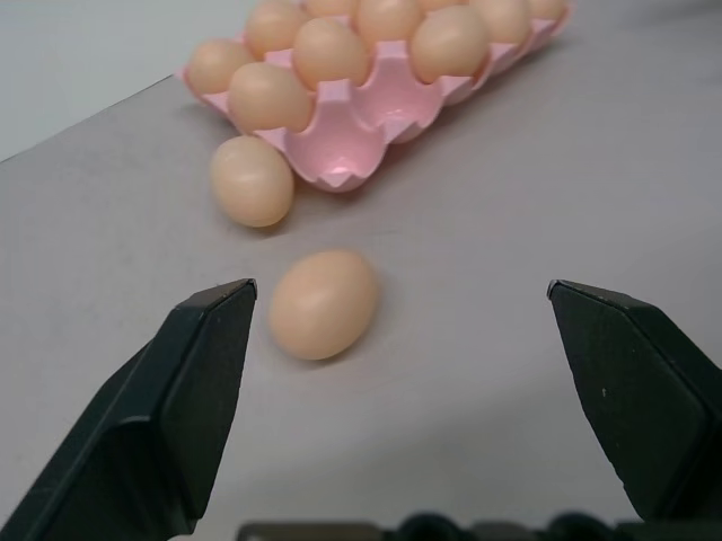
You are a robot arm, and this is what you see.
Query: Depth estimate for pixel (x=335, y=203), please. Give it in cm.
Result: 23.4 centimeters
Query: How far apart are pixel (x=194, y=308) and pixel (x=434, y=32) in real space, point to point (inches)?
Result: 8.6 inches
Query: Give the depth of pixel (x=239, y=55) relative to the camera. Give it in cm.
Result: 24.1 centimeters
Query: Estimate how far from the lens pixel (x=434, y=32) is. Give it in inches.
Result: 9.2 inches
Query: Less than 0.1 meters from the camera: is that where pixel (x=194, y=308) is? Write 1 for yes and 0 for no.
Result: 1
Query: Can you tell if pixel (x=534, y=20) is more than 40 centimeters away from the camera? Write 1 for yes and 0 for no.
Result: 0
